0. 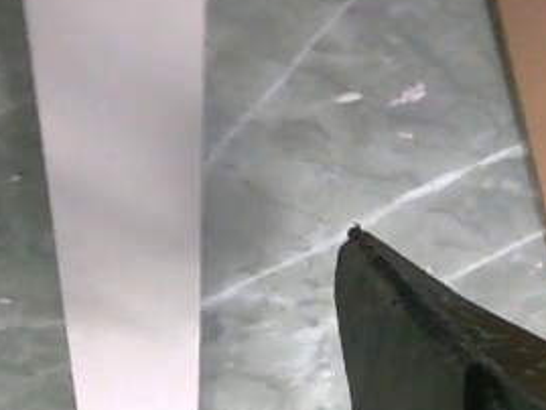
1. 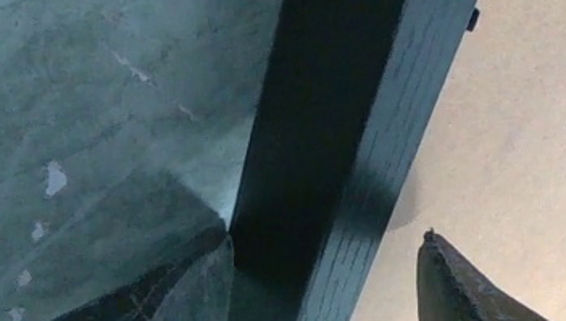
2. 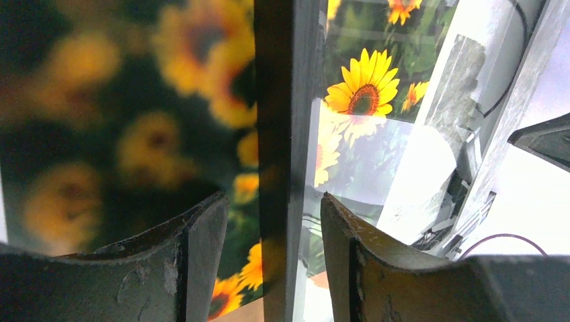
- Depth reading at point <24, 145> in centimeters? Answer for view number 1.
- I'd estimate 11.0 centimeters.
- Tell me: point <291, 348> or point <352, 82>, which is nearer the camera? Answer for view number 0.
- Point <352, 82>, I think.
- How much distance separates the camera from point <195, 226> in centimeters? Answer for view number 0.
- About 17.3 centimeters from the camera.
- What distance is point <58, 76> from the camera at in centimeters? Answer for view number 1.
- 10.6 centimeters, roughly.
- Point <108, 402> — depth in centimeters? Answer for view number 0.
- I'd estimate 19.8 centimeters.
